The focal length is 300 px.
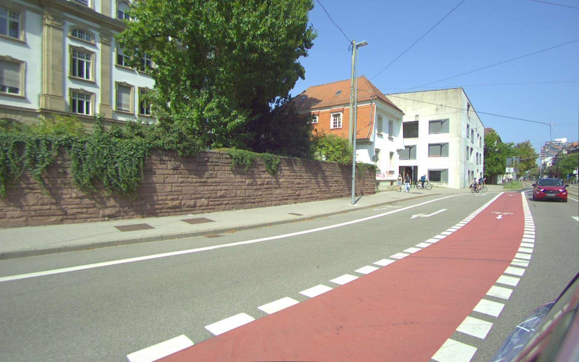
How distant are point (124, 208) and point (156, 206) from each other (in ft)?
3.37

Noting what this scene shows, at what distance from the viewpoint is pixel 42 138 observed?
836 cm

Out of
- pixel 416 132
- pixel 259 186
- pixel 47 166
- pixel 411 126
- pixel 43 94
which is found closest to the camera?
pixel 47 166

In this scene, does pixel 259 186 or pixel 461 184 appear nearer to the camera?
pixel 259 186

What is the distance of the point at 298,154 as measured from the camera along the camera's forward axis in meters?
18.2

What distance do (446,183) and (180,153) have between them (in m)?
41.4

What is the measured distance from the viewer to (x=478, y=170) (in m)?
55.2

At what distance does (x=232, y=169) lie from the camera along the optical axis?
41.4 ft

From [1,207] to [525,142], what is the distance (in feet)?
332

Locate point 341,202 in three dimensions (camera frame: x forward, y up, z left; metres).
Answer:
(16.58, -1.35, -3.11)

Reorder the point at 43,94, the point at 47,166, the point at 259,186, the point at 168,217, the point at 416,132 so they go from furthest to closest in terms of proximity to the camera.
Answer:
1. the point at 416,132
2. the point at 43,94
3. the point at 259,186
4. the point at 168,217
5. the point at 47,166

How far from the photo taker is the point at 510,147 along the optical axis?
68.1 meters

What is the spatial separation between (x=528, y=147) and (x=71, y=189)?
9987 cm

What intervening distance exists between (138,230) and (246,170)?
5.78 metres

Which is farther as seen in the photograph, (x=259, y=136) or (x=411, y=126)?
(x=411, y=126)

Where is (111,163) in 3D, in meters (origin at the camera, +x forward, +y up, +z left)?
(9.25, 0.41, 5.39)

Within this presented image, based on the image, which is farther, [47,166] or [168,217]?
[168,217]

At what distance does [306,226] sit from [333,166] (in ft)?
32.9

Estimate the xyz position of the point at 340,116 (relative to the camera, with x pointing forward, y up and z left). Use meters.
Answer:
(27.54, 5.38, -5.08)

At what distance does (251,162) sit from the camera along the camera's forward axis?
13455 mm

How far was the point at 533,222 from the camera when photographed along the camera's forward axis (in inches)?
402

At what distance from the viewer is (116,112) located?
1152 inches

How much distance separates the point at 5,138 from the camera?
25.9 ft
